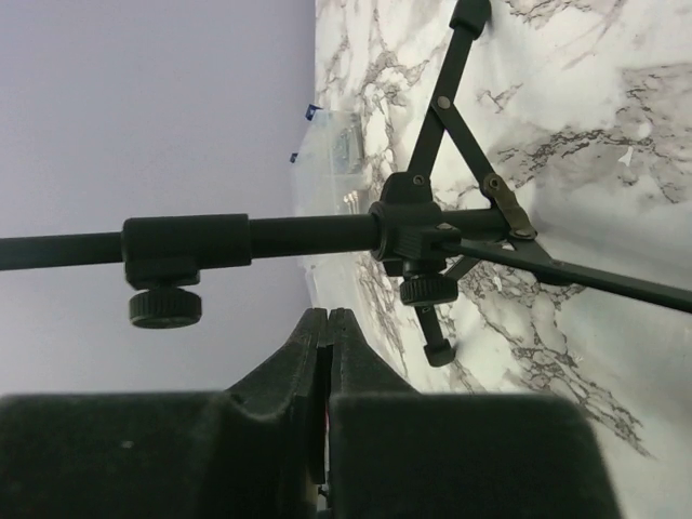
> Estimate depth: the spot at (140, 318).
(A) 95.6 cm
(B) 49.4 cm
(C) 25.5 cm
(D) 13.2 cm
D
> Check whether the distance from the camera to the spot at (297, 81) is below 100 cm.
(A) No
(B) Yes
B
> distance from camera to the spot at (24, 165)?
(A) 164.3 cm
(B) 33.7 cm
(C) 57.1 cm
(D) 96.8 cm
C
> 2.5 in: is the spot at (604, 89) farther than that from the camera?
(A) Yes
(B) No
A
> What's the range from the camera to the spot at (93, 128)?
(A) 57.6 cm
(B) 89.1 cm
A
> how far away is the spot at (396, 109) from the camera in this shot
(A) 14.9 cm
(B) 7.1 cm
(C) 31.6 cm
C
